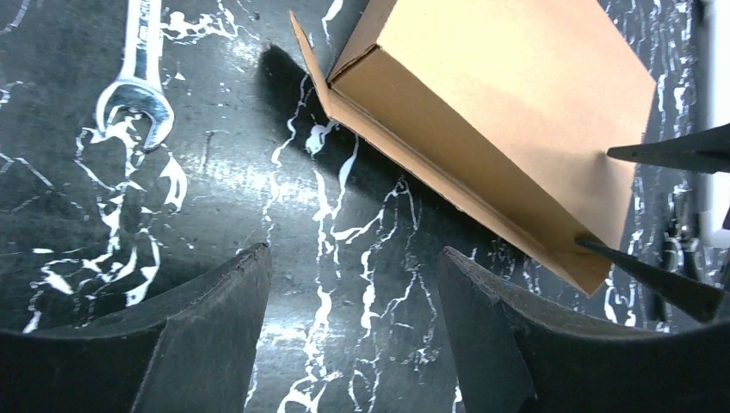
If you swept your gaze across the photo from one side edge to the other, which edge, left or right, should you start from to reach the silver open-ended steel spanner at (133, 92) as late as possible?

right

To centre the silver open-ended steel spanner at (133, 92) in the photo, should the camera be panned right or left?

left

